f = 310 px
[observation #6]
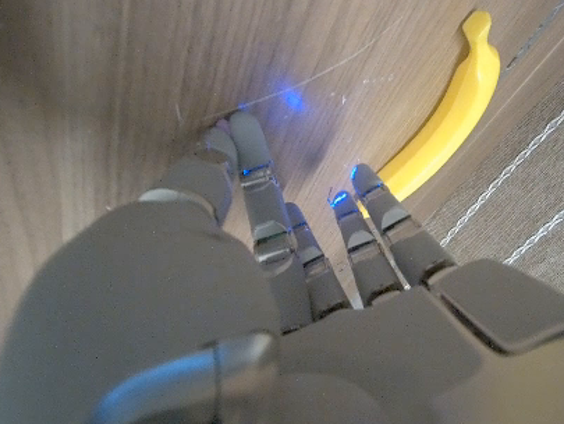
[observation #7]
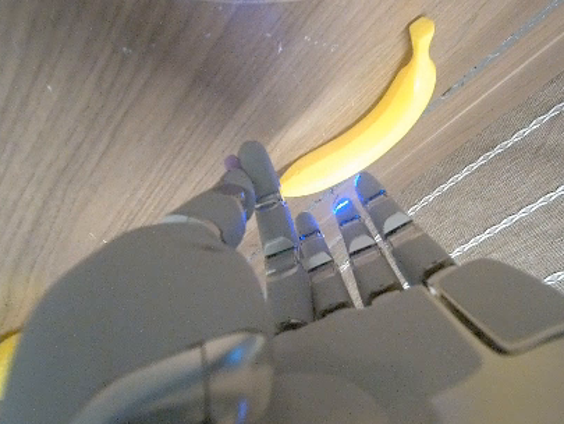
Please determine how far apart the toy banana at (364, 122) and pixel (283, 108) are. Somewhere around 7.8 cm.
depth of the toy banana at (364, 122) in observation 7 Somewhere near 26.5 cm.
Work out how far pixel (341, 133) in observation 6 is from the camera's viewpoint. It's 15.1 cm away.
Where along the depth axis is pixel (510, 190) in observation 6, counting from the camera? 51.4 cm, roughly.
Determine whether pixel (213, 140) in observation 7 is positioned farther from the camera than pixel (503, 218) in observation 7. No
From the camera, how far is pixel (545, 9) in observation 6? That's 16.7 cm.
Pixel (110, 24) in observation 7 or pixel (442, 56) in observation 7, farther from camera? Pixel (442, 56) in observation 7 is deeper.
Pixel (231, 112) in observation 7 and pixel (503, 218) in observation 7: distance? My estimate is 50.4 cm.
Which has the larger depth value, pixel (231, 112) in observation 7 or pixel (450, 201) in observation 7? That's pixel (450, 201) in observation 7.
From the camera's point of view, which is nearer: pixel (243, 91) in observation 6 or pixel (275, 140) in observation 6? Pixel (243, 91) in observation 6 is closest.
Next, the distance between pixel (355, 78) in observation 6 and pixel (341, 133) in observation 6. 2.7 cm or so.
